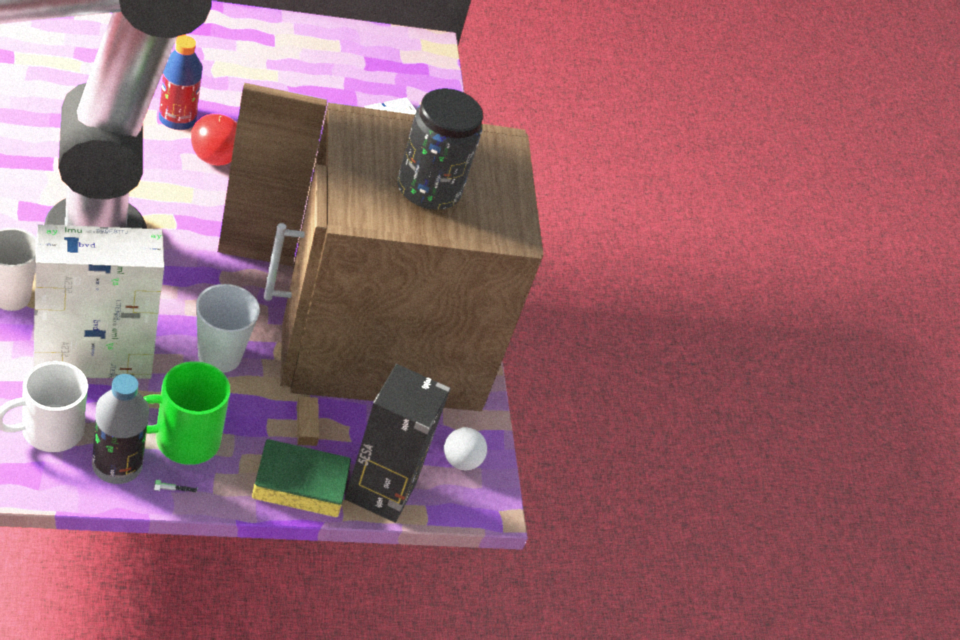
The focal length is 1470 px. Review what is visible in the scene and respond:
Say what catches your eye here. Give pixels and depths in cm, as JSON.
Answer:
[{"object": "cup", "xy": [225, 315], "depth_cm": 198.4}, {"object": "mug", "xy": [186, 427], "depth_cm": 181.4}]

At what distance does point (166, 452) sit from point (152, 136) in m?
0.60

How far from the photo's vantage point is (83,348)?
6.156ft

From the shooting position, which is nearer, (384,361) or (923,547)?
(384,361)

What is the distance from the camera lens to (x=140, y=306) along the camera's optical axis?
1833 mm

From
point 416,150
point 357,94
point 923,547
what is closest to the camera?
point 416,150

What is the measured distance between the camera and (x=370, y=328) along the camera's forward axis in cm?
189.6

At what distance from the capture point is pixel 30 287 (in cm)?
195.1

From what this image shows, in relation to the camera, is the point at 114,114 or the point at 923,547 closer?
the point at 114,114

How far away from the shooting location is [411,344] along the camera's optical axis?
1.93 meters

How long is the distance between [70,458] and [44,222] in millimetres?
381

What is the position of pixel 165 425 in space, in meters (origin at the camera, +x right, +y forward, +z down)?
(-0.393, 1.832, 0.132)

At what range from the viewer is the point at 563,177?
350.7cm

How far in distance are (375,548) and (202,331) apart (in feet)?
2.93

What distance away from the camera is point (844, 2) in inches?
170.28

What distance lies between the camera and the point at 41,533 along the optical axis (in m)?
2.56

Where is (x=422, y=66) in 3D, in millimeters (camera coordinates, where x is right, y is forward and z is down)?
(-99, 2516, -435)

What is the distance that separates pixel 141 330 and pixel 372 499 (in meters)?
0.36
